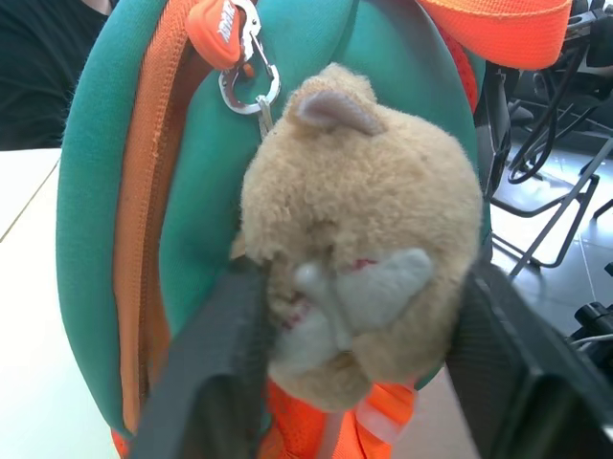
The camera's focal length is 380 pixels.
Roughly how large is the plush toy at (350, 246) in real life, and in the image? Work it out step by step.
Physical size ≈ 7.2 cm
Endpoints: (302, 399), (394, 110)
Apparent size = sqrt((394 - 302)^2 + (399 - 110)^2) = 303 px
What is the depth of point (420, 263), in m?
0.07
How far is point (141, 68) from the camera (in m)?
0.09
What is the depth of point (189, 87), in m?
0.09
